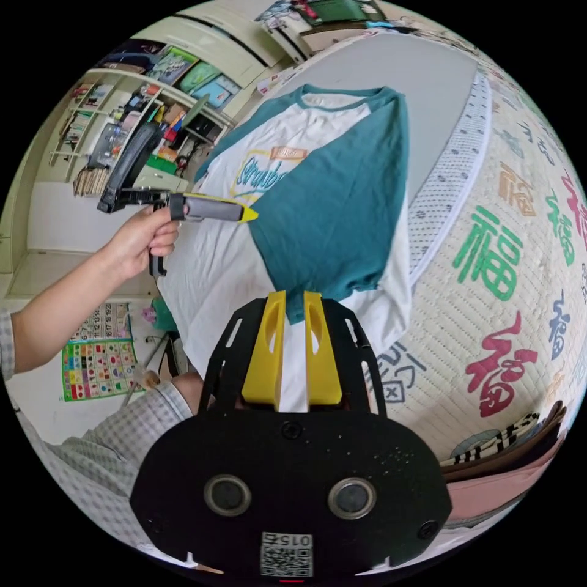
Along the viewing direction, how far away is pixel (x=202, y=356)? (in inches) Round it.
Maybe 17 inches.
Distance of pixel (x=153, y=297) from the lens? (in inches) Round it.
Somewhere near 83 inches.
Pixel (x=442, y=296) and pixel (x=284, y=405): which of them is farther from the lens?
Pixel (x=284, y=405) lies farther out.
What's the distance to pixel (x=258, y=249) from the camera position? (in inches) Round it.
Depth: 13 inches.
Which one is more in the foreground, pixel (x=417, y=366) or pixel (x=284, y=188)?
It's pixel (x=417, y=366).
